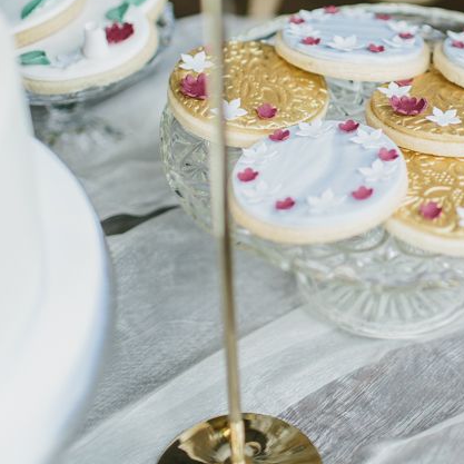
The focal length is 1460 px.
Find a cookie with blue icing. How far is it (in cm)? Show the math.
Location: (318, 183)
Opposite edges: (229, 198), (405, 167)
Size in pixels = √((405 - 229)² + (198 - 167)²) = 179 px
Physical size ≈ 6.9 cm
Depth = focal length · physical size / size in pixels = 1460 · 6.9 / 179 = 56.3 cm
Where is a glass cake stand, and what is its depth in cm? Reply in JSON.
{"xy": [402, 268], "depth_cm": 54.8}
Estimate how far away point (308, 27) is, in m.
0.66
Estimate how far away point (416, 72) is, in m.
0.65
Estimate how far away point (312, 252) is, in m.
0.55
